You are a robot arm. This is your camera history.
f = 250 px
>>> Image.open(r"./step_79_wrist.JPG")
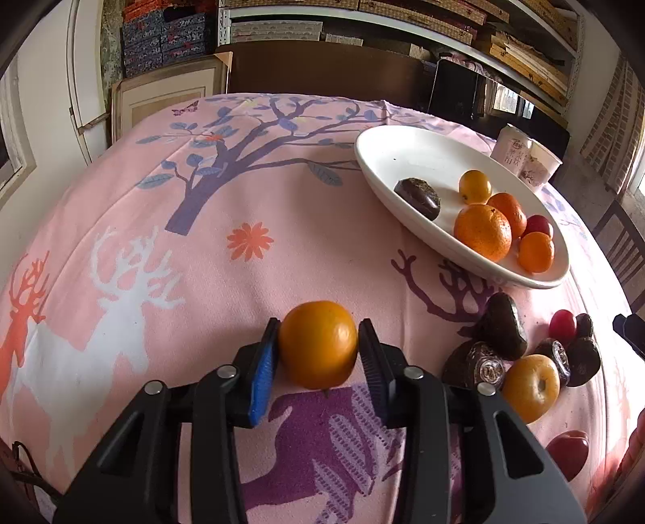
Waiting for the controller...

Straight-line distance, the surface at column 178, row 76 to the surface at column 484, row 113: 2.63m.
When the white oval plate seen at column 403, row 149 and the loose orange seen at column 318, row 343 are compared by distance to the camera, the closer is the loose orange.
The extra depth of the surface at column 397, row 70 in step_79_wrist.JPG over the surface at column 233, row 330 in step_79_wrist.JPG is 0.65m.
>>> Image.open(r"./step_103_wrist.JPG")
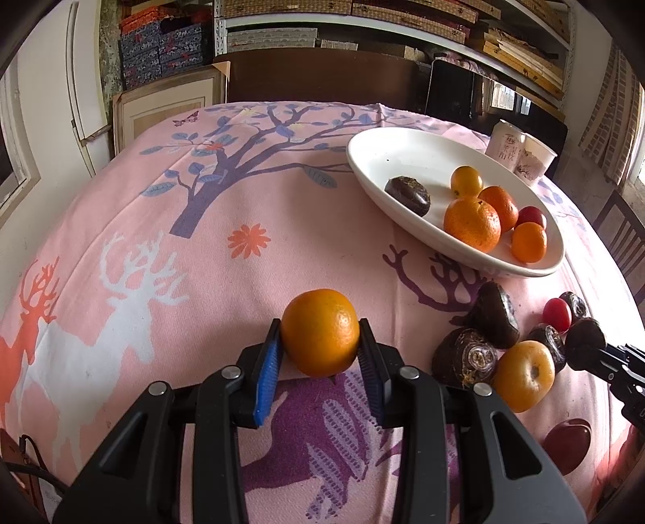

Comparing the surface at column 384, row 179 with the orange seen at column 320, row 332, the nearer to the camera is the orange seen at column 320, row 332.
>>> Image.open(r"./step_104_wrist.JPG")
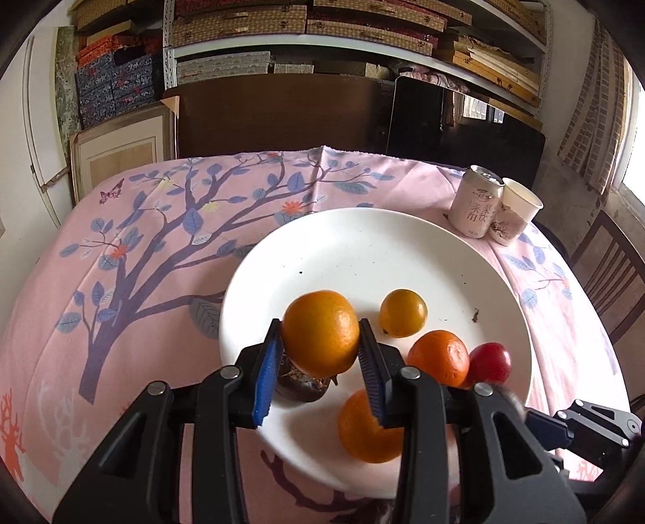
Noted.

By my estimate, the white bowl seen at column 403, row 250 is 0.25m from the camera.
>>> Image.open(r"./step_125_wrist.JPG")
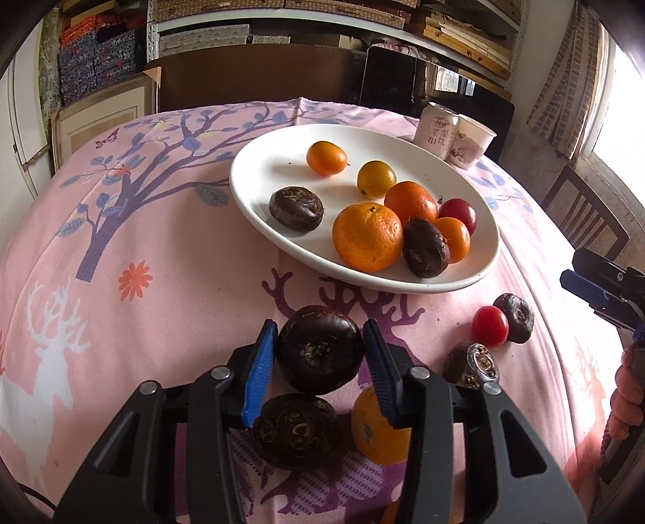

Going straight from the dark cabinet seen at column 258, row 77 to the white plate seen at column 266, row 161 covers 0.88m.
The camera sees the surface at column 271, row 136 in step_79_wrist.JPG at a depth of 0.27m.
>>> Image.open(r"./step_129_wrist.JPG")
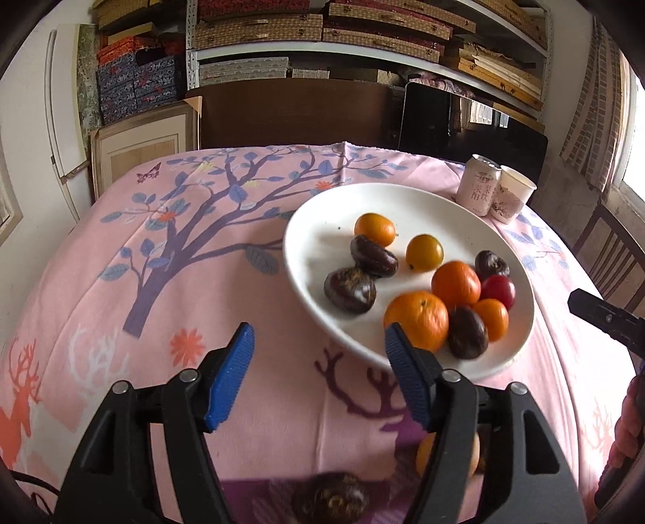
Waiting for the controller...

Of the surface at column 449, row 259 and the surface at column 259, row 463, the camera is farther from the surface at column 449, row 259.
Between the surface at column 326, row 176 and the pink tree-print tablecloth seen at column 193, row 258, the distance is 0.24m.
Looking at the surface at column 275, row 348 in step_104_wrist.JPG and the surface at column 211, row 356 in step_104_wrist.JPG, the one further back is the surface at column 211, row 356 in step_104_wrist.JPG.
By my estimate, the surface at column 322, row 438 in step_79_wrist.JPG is 0.09m from the camera.
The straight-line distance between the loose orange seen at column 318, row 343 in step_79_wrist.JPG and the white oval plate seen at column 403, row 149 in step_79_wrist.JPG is 0.26m.
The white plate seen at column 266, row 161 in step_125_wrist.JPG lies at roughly 0.23m from the camera.
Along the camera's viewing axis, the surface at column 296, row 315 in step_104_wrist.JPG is 0.10m out.
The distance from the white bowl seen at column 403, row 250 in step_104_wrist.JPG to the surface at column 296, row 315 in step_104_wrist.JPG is 0.18m.
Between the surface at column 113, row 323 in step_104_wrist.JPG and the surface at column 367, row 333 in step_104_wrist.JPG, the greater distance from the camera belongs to the surface at column 113, row 323 in step_104_wrist.JPG.
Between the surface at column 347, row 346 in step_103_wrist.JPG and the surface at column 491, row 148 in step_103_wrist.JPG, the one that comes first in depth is the surface at column 347, row 346 in step_103_wrist.JPG.
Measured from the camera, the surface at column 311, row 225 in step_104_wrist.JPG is 0.24m away.
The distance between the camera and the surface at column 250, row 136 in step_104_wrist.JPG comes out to 0.87m.
